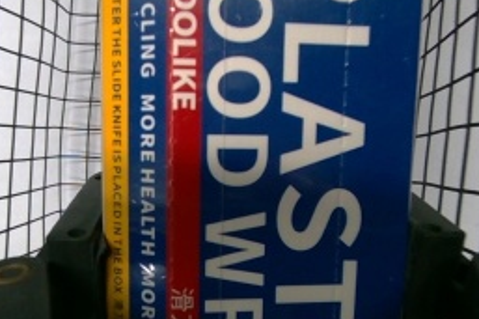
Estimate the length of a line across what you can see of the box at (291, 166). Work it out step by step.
True size ~ 5.2 cm
Edges: (105, 166), (409, 166)
Apparent size = 409 - 105 = 304 px
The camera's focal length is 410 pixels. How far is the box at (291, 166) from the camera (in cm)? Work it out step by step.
Depth = focal length * true size / apparent size = 410 * 5.2 / 304 = 7.0 cm
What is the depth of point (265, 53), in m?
0.07
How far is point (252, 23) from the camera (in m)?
0.06
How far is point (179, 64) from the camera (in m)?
0.07
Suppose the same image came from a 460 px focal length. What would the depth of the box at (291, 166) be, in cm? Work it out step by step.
Depth = focal length * true size / apparent size = 460 * 5.2 / 304 = 7.9 cm
